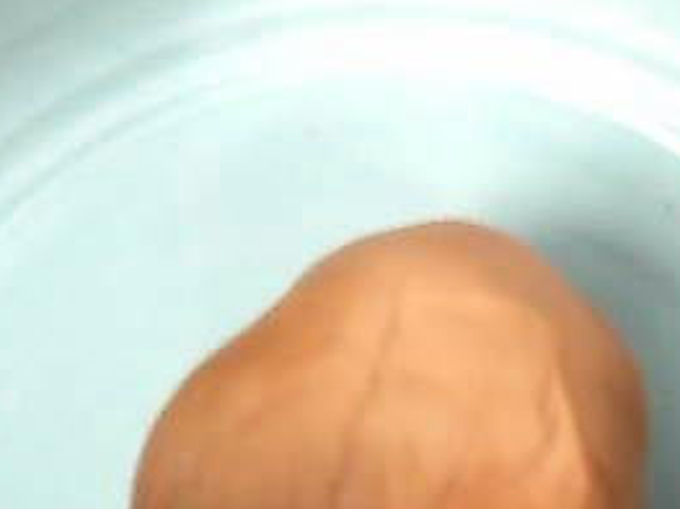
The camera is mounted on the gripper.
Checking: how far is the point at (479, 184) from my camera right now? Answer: 0.161 metres.
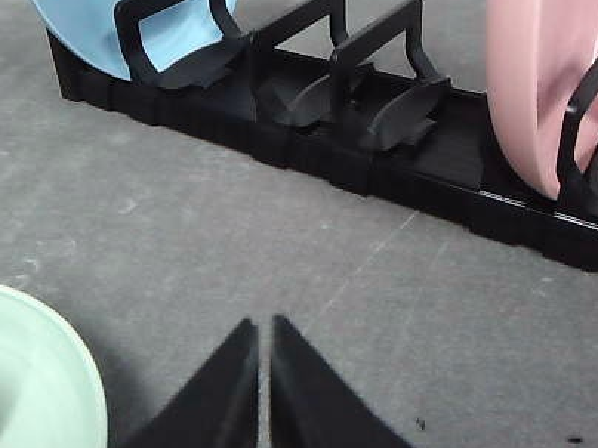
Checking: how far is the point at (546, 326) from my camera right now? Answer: 0.295 metres.
